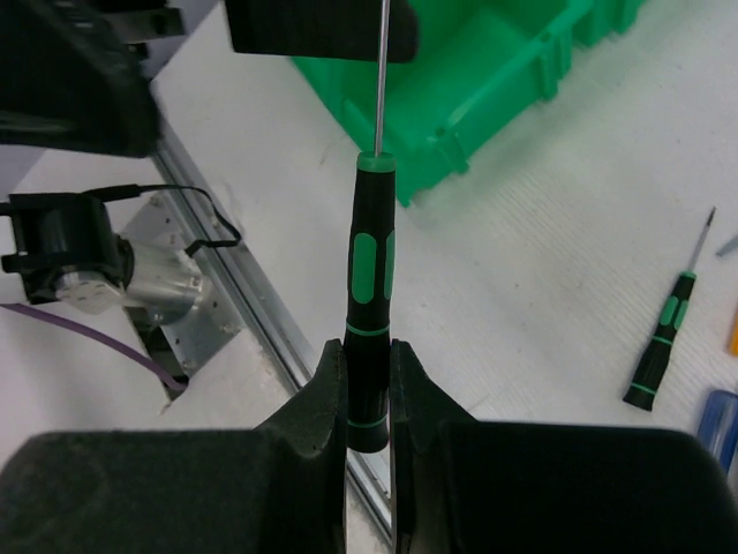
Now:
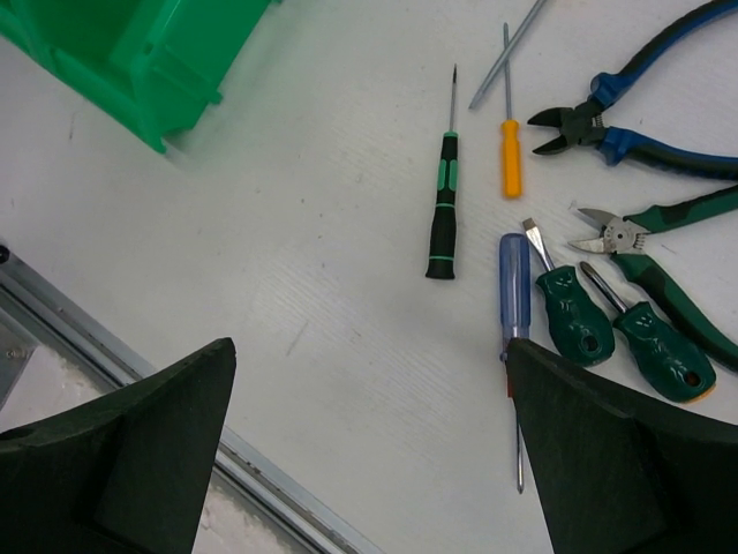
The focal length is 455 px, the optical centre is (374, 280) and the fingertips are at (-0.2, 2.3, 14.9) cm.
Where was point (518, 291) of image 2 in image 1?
[719, 451]
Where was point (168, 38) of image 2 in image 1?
[459, 126]
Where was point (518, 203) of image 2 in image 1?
out of view
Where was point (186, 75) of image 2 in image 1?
[454, 152]
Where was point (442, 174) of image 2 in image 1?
[669, 310]
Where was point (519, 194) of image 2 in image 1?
out of view
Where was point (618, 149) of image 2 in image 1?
out of view
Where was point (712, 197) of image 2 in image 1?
out of view
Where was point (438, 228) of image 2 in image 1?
[650, 360]
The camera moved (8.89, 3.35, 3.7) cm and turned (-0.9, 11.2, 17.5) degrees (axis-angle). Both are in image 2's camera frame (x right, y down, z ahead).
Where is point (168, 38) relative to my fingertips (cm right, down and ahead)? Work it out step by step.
Match in image 1: (459, 126)
Lens distortion: small
With the camera's turn undone = (459, 126) rotated by (0.9, -11.2, -17.5) degrees = (320, 114)
Parallax in x = 320 − 168 = 152 px
Pixels from centre = 320 − 374 = -54 px
Depth = (focal length × move right − pixels from centre × move ahead) ÷ parallax = (455 × 8.89 − (-54) × 3.7) ÷ 152 = (4044.95 − (-199.8)) ÷ 152 = 4244.75 ÷ 152 = 27.9 cm
Right of the camera ≈ -12.8 cm
Down from the camera ≈ -15.0 cm
From the fingertips = (right, down, depth) − fingertips = (-12.8, -15.0, 27.9) − (-0.2, 2.3, 14.9) = (-12.6, -17.3, 13.0) cm
Would closing now pinch that exact spot? no
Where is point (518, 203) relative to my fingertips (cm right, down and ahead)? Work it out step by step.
Match in image 1: out of view, so can't triangulate
Estimated depth ≈ 29.5 cm
Right of the camera = (x − centre x) × depth ÷ focal length = (518 − 374) × 29.5 ÷ 455 = 9.3 cm
Down from the camera = (y − centre y) × depth ÷ focal length = (203 − 280) × 29.5 ÷ 455 = -5.0 cm
From the fingertips = (right, down, depth) − fingertips = (9.3, -5.0, 29.5) − (-0.2, 2.3, 14.9) = (9.5, -7.3, 14.6) cm
Would closing now pinch that exact spot? no
